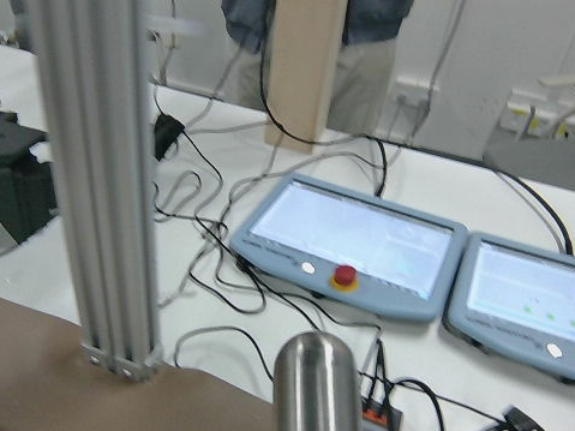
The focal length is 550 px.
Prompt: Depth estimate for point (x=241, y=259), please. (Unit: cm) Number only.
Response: 77.8

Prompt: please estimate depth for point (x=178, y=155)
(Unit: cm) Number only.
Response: 98.2

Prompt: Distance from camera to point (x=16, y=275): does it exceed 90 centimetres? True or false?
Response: false

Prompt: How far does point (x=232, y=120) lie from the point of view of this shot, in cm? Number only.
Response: 110.0

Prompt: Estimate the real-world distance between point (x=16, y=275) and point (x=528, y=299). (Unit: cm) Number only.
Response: 66.7

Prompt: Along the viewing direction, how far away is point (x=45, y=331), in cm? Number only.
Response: 51.6

